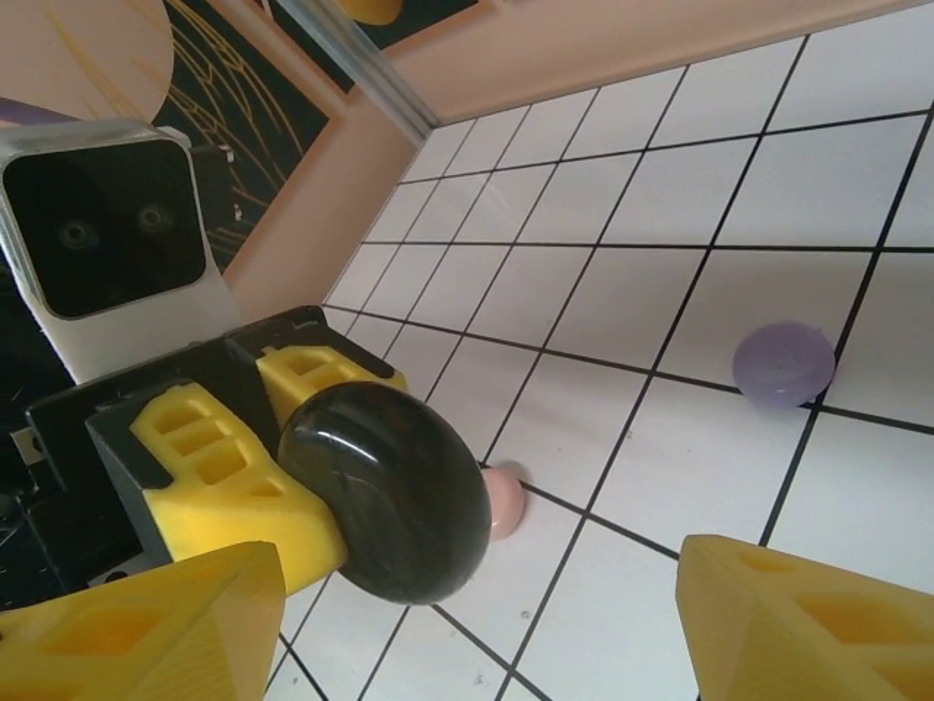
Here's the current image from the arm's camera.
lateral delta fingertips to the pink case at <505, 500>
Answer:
23mm to the right
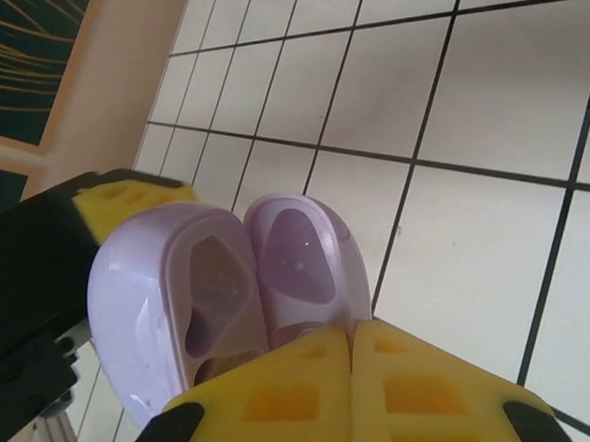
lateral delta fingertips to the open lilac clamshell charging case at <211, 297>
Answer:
26mm to the left
